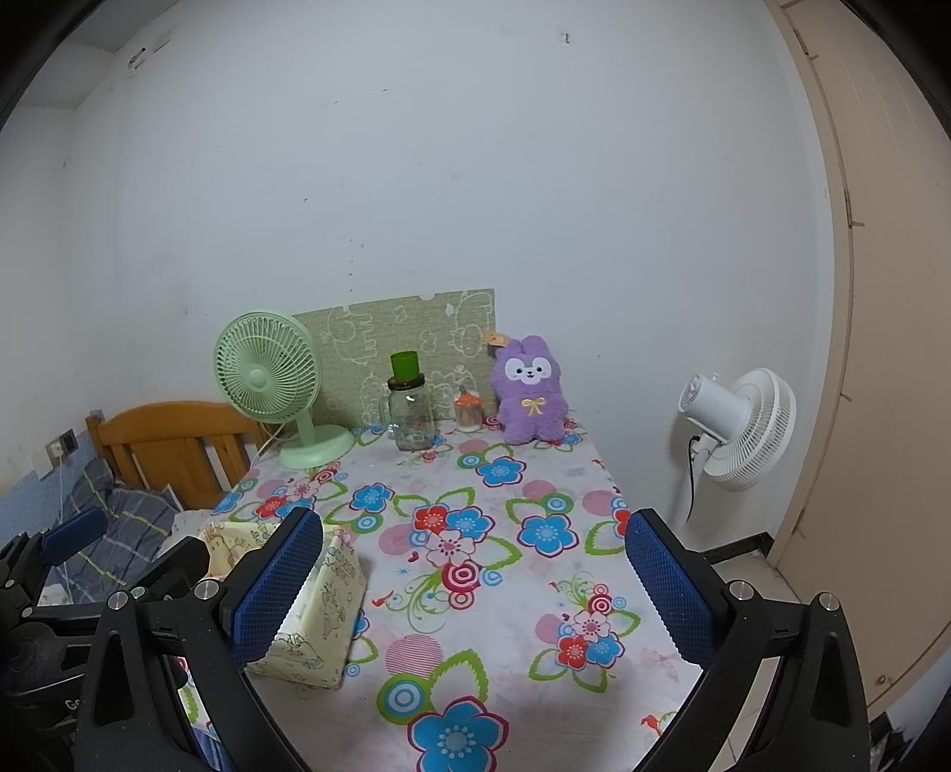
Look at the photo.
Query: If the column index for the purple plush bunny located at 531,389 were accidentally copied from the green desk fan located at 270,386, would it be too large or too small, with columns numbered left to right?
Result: Too small
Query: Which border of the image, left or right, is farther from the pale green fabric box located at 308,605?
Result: Right
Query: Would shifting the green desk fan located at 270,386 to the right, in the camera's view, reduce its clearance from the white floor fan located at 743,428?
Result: Yes
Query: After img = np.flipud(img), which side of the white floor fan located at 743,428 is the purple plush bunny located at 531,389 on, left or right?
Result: Left
